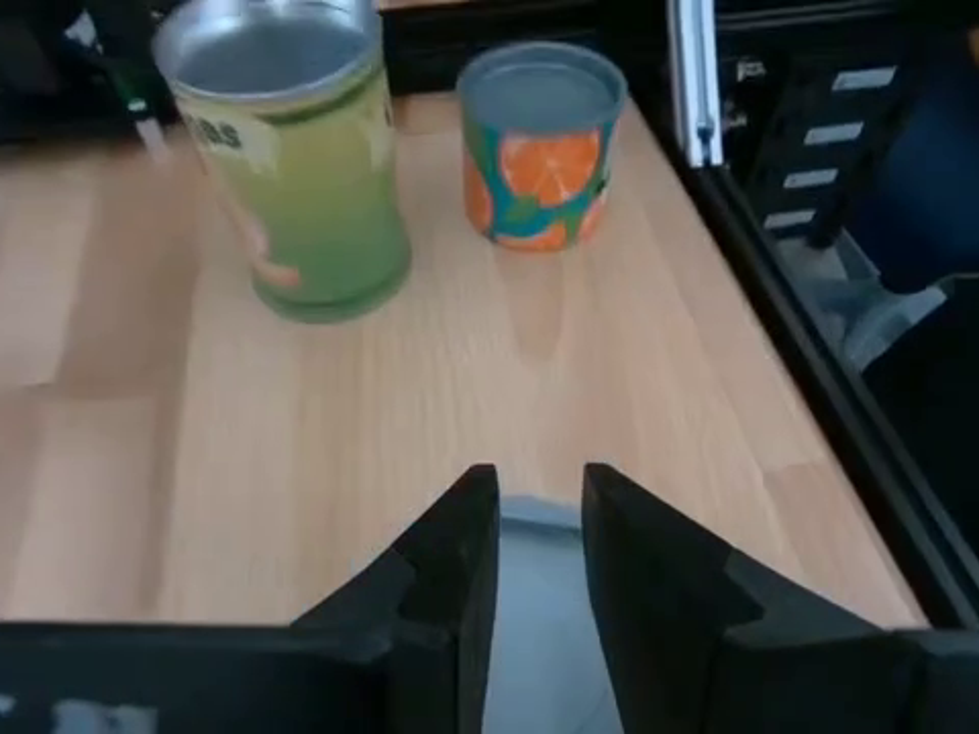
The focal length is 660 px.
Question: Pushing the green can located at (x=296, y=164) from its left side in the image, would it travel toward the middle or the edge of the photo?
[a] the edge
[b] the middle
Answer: b

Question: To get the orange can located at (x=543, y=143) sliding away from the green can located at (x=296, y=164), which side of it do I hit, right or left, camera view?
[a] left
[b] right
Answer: a

